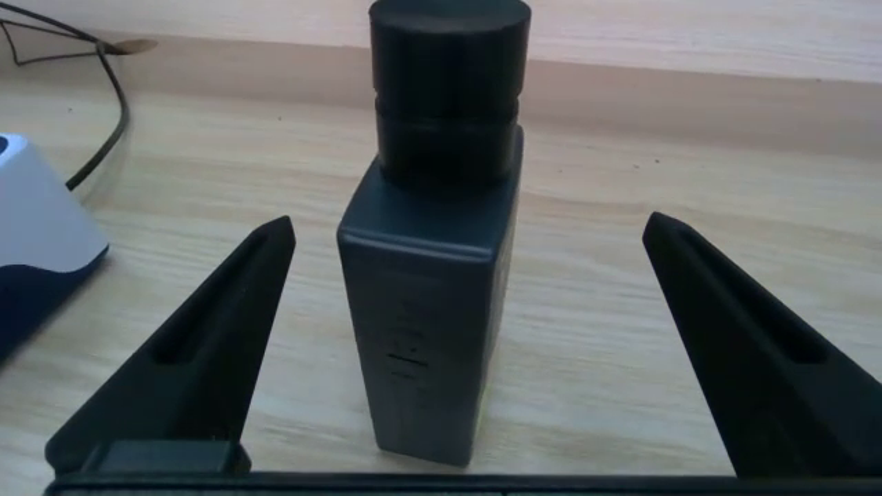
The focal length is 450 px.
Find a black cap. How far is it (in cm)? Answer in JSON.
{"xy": [448, 43], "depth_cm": 7.9}
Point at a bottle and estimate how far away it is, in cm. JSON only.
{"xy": [427, 225], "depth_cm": 9.2}
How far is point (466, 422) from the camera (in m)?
0.132
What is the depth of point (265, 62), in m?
0.415
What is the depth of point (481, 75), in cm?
8.3
